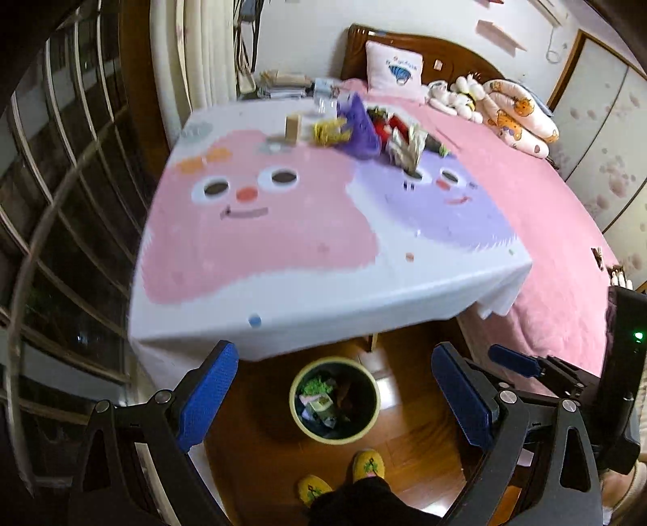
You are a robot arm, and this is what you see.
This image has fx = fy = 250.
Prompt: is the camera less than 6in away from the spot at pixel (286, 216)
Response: no

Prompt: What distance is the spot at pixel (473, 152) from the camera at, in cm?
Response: Close to 97.5cm.

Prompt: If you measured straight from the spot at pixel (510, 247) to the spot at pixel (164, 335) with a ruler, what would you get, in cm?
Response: It's about 58.4cm.

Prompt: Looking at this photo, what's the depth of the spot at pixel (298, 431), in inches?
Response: About 29.6in from the camera.

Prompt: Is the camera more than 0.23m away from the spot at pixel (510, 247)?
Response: yes

